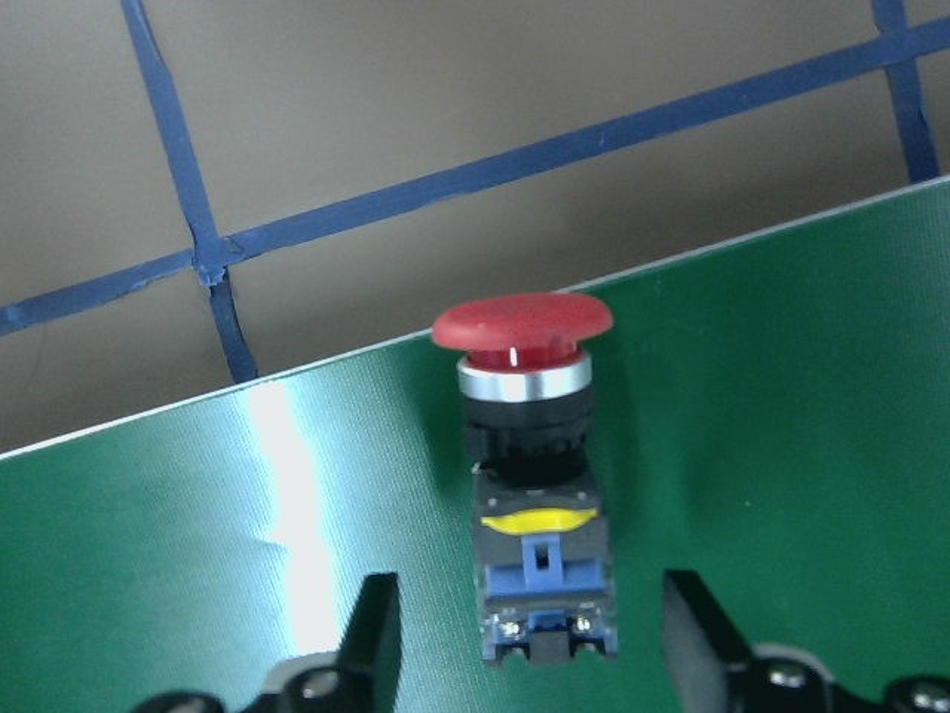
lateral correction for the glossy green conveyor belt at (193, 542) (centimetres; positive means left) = 8.8
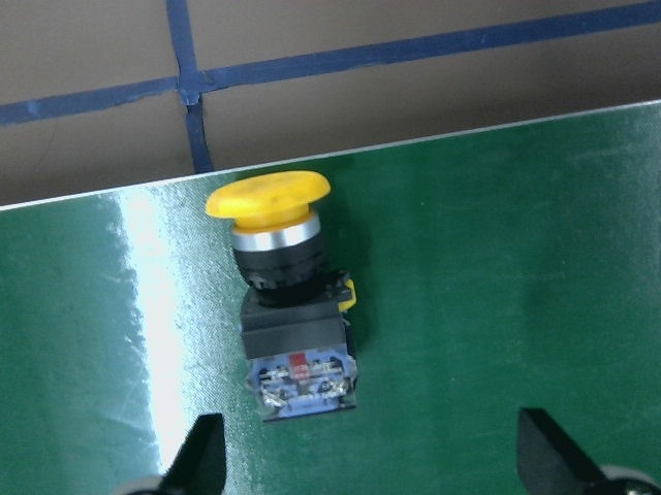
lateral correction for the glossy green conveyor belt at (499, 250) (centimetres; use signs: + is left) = -4.9
